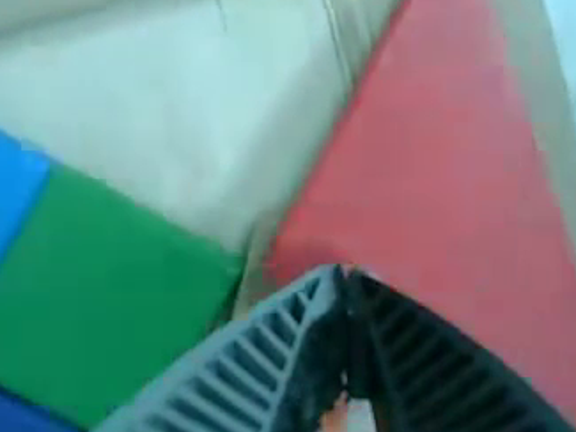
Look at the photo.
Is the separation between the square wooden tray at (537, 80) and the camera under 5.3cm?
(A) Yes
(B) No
B
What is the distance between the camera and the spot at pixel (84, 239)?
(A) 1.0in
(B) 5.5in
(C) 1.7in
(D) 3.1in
B
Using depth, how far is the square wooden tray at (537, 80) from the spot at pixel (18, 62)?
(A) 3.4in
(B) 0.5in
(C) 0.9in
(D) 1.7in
A
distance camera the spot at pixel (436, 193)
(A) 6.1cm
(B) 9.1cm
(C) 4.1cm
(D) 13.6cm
D
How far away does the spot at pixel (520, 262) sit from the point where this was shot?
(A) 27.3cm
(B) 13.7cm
B
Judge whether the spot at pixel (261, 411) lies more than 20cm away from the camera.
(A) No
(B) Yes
A
